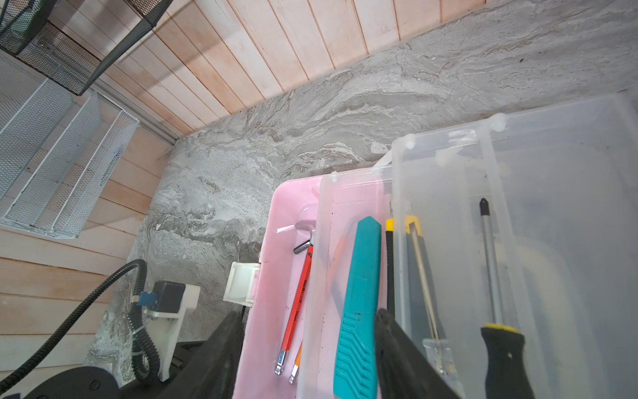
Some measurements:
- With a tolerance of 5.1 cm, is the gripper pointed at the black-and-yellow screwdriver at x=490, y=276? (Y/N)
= N
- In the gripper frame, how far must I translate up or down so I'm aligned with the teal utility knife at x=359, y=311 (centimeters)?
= 7.9 down
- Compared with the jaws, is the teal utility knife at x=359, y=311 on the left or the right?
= right
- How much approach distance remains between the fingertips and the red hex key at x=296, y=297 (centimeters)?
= 14.9
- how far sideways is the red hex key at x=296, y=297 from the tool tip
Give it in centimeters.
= 0.6 left
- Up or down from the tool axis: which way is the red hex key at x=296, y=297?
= down
